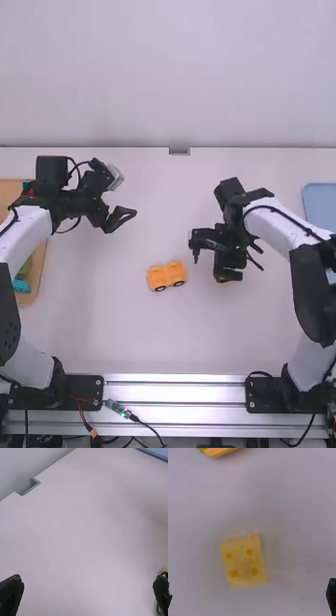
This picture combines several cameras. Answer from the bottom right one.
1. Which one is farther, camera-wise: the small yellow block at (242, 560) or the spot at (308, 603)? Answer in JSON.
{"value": "spot at (308, 603)"}
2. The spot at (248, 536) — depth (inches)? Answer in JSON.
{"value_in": 5.7}
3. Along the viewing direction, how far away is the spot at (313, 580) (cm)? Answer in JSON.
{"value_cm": 15.3}
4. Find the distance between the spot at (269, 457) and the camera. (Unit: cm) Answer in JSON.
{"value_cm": 12.6}
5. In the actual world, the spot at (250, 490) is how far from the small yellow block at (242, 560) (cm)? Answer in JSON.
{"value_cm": 5.8}
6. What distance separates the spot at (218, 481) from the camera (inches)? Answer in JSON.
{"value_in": 5.3}
